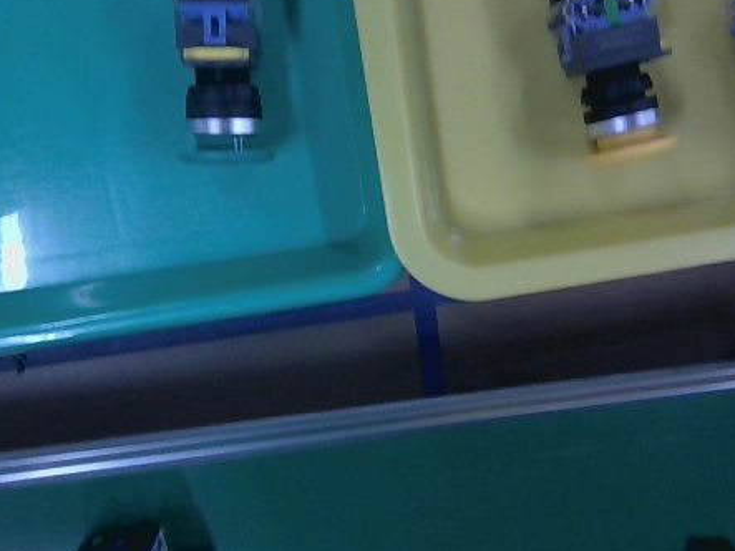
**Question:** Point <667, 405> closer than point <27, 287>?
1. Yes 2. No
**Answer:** 1

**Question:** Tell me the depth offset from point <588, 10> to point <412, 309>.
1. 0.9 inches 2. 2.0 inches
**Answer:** 2

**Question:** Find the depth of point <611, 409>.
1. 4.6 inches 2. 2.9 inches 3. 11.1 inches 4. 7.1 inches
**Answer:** 3

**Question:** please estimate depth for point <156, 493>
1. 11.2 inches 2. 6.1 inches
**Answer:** 1

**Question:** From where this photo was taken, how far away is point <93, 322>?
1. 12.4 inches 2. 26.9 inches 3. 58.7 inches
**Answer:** 1

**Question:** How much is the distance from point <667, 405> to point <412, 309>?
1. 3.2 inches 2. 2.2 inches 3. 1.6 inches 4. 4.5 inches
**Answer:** 4

